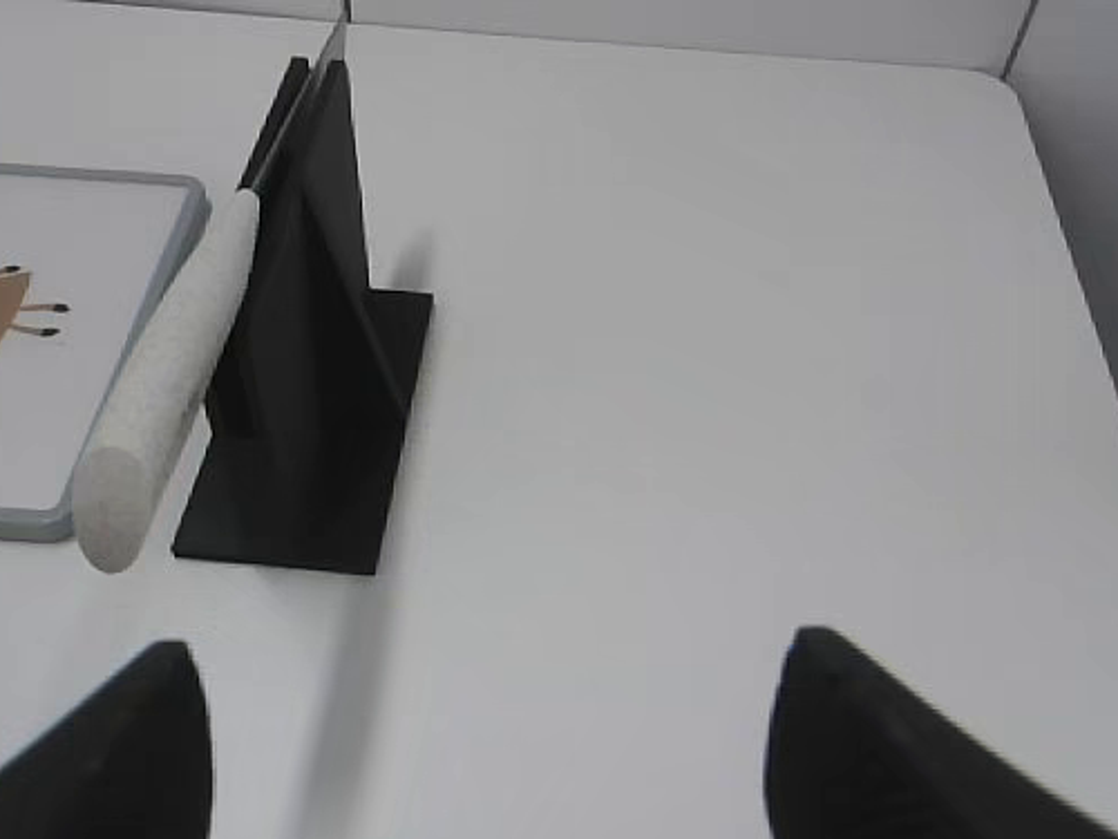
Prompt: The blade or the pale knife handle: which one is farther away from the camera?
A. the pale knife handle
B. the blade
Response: B. the blade

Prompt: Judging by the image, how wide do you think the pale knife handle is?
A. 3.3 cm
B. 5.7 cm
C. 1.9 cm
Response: C. 1.9 cm

